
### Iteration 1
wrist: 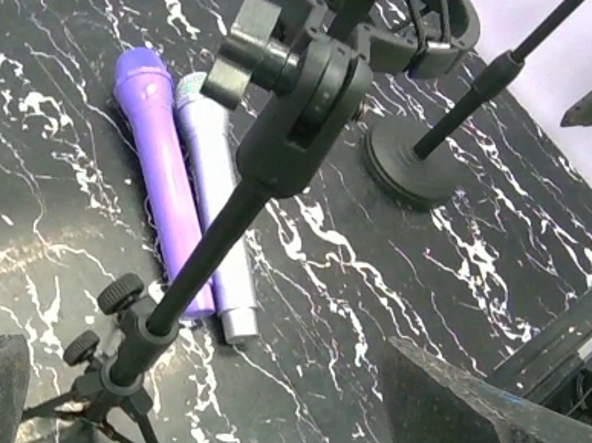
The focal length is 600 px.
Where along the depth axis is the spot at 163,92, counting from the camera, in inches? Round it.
The depth is 19 in.

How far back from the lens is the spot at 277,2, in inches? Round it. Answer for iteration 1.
Roughly 7 in from the viewpoint.

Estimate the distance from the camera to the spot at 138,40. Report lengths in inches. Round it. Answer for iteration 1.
Its depth is about 22 in.


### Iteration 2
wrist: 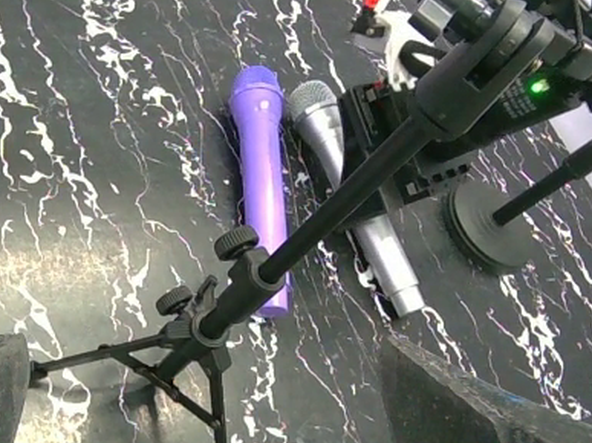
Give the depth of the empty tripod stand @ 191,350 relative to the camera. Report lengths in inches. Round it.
It's 13 in away.

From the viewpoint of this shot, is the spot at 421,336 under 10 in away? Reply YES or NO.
NO

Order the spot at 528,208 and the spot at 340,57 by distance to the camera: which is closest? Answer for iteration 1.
the spot at 340,57


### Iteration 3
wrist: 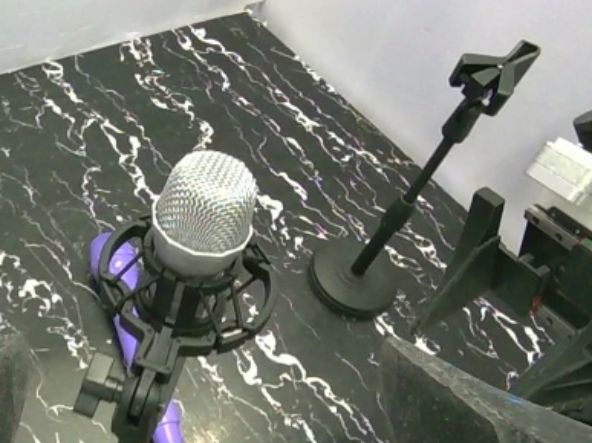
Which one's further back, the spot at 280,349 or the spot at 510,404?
That would be the spot at 280,349.

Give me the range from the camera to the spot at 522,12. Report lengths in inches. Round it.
31 in from the camera.


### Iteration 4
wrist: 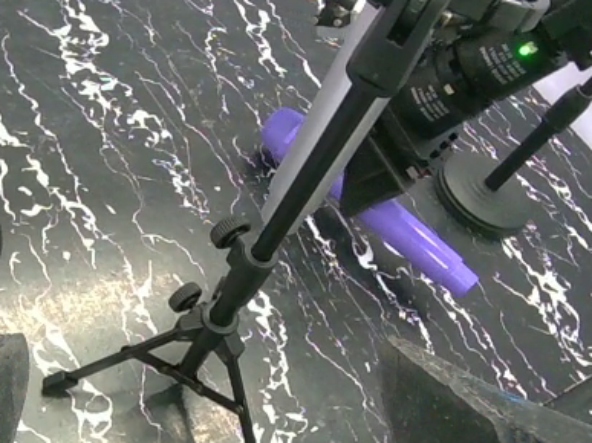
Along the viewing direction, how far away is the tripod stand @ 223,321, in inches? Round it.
It's about 13 in away.

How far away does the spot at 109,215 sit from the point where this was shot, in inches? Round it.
Somewhere near 19 in.

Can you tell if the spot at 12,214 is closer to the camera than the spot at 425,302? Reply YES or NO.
YES

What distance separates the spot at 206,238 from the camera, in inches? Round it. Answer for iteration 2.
I'd estimate 19 in.

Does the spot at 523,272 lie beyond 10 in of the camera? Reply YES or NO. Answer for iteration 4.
YES

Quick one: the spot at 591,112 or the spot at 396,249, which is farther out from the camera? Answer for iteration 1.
The spot at 396,249 lies farther out.

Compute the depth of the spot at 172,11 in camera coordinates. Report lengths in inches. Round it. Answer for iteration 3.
Depth: 37 in.

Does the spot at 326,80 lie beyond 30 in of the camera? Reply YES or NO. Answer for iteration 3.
YES

